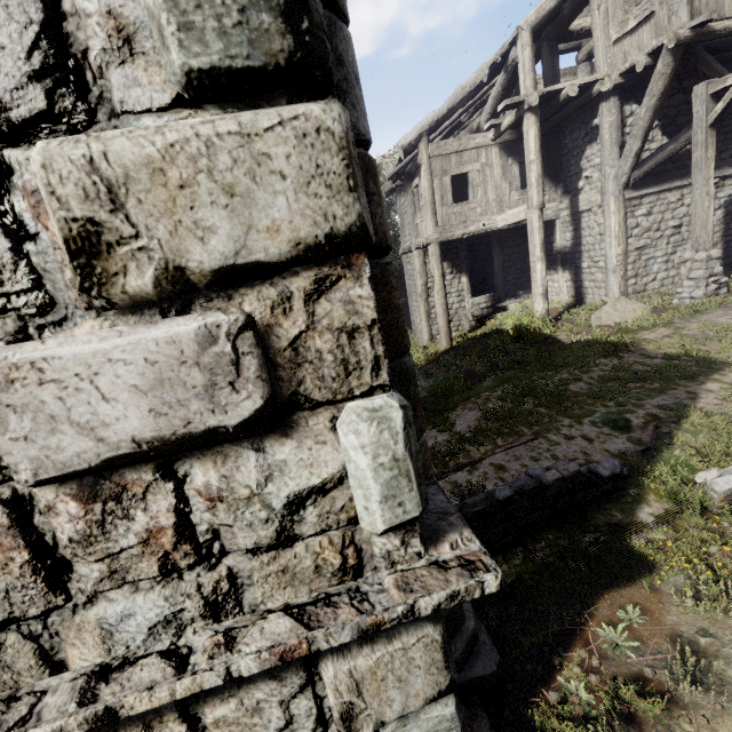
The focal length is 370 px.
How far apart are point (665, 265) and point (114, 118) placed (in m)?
14.0

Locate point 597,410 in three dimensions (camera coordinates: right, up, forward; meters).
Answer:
(3.56, -0.68, 5.62)

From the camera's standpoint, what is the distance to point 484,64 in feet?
39.1

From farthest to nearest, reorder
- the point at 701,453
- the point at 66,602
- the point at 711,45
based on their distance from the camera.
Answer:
the point at 711,45
the point at 701,453
the point at 66,602

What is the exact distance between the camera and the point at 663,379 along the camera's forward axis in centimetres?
581

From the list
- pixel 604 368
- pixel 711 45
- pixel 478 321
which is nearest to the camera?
pixel 604 368

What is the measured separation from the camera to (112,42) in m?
1.24

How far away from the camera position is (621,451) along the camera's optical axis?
455cm

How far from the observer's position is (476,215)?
43.0 feet

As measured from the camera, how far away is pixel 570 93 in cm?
970

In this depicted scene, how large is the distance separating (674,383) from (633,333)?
9.40ft

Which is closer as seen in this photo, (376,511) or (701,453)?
(376,511)

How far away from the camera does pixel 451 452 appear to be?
19.3 feet

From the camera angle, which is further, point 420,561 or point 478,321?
point 478,321

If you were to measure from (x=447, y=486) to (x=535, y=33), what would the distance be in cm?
1370

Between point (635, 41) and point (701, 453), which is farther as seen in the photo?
point (635, 41)

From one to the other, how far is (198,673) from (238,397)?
3.94 feet

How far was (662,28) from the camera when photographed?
828 cm

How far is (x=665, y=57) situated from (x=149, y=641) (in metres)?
13.1

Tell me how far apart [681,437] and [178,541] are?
17.5 ft

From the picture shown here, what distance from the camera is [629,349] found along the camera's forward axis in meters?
7.09

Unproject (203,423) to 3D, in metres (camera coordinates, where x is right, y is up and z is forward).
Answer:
(-0.67, -0.24, 1.50)

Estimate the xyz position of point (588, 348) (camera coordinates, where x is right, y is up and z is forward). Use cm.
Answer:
(471, 38, 775)
